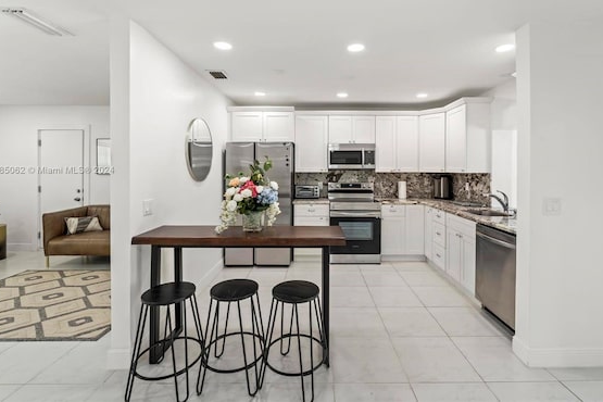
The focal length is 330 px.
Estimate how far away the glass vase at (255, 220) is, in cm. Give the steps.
Endpoints: (242, 221), (264, 221)
Real size ≈ 17.2 cm
Size in the image = 264 - 242 = 22 px
Distance = focal length × real size / size in the image = 330 × 17.2 / 22 = 258.0 cm
